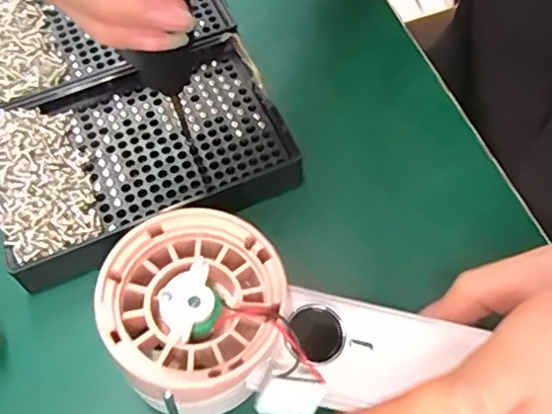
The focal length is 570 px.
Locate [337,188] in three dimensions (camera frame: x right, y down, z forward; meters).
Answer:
(0.031, -0.009, 0.286)

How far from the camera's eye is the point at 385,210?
0.278 m

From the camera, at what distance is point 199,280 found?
0.206 metres

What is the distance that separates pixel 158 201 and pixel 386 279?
0.366ft

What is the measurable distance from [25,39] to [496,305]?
0.877ft

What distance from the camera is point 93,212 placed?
0.855 ft

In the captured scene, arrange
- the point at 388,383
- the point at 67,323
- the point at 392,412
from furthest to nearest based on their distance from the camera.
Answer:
the point at 67,323, the point at 388,383, the point at 392,412

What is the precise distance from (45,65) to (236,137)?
10.8 cm

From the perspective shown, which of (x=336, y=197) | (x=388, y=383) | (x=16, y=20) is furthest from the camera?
(x=16, y=20)

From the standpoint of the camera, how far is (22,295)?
0.256 metres

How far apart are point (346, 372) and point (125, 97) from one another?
0.180 meters

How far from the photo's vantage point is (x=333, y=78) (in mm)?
318

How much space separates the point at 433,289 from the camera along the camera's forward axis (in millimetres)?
257

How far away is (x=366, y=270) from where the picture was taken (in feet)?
0.880

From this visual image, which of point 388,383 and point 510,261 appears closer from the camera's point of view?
point 388,383

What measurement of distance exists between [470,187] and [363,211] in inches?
2.10

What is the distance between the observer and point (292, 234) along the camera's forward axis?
0.916ft

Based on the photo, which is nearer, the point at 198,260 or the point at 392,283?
the point at 198,260

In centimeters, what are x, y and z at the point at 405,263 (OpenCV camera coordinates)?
(6.1, 2.6, 26.6)

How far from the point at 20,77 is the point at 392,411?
24.1cm

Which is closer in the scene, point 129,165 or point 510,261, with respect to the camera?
point 510,261

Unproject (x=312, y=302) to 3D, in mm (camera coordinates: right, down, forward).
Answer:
(13, 35, 209)

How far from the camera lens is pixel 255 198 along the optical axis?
0.897ft
